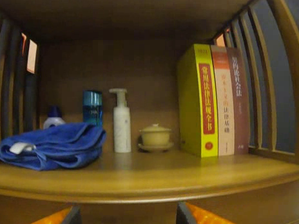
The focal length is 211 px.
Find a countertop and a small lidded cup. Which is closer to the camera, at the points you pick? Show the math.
Countertop: pixel (137, 174), depth ≈ 30.9 cm
Small lidded cup: pixel (156, 136), depth ≈ 50.6 cm
Compare the depths: 30.9 < 50.6
Closer to the camera: countertop
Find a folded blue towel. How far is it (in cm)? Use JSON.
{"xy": [53, 146], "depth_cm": 34.1}
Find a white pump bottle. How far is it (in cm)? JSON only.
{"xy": [121, 122], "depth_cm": 55.4}
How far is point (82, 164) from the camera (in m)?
0.344
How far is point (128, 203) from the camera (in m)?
0.224
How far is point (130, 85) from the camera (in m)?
0.603
